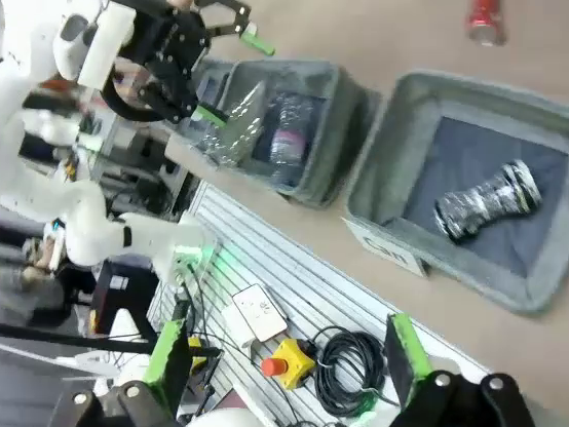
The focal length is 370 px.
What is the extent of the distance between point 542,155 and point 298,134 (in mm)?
413

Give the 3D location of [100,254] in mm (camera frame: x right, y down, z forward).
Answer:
(-474, 103, 873)

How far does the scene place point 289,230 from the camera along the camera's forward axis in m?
0.67

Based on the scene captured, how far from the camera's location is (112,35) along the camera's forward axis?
26.3 cm

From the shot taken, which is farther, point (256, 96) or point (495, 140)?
point (256, 96)

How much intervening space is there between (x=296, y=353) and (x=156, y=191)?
2043mm

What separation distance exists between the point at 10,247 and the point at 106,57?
5.91 meters

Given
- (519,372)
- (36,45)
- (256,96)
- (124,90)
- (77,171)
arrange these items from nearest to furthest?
(36,45), (519,372), (256,96), (124,90), (77,171)

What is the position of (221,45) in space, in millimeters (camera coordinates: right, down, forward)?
(-192, -514, 1049)

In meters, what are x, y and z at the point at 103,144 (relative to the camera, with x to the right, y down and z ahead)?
(-1.151, -0.444, 2.147)

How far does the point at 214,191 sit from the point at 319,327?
568 millimetres

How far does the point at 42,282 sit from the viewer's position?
217.4 centimetres

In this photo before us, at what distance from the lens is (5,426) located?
85.11 inches

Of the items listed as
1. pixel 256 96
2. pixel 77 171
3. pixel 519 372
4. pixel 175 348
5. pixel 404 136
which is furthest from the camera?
pixel 77 171

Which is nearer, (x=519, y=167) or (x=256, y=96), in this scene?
(x=519, y=167)

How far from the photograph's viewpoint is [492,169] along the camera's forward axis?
42.9 centimetres

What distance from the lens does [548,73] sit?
15.54 inches

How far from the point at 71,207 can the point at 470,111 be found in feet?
2.83

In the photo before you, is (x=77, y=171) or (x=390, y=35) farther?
(x=77, y=171)

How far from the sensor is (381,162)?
1.654 ft

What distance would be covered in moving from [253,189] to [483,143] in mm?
466

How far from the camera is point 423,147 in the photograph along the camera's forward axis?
50.6 centimetres

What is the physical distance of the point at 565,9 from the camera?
0.38 metres
